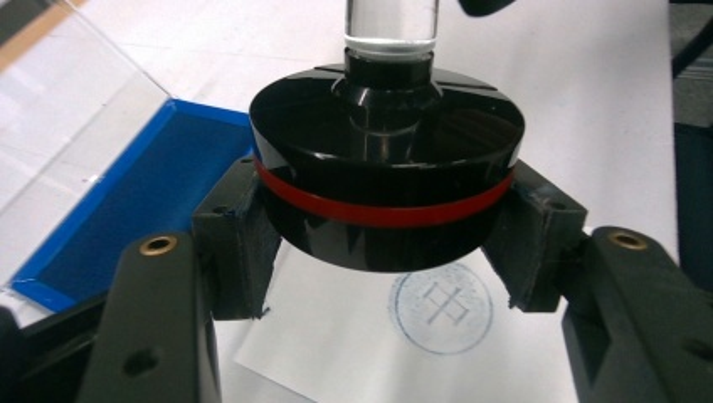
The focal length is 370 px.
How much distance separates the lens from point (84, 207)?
19.6 centimetres

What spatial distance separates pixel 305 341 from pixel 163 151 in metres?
0.138

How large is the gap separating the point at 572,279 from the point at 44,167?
1.021 ft

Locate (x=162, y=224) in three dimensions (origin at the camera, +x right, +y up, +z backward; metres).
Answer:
(-0.099, -0.011, -0.184)

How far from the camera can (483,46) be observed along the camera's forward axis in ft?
0.758

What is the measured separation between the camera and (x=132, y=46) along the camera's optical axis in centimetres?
30.9

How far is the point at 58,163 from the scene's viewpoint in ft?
0.804

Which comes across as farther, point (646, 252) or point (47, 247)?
point (47, 247)

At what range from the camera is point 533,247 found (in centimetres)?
6.6

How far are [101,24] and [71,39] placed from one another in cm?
3.0

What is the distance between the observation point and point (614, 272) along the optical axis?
0.170 ft

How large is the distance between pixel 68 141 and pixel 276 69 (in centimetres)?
15.6

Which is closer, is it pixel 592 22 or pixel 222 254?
pixel 222 254

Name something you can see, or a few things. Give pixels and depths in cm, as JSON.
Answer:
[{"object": "stamp", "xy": [382, 177], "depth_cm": 5.3}]

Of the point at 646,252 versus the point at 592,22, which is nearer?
the point at 646,252

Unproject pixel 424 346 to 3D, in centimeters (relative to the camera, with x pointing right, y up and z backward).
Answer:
(2.7, -5.8, -14.5)

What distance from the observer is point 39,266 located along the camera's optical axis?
0.181m

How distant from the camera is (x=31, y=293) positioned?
0.570 feet
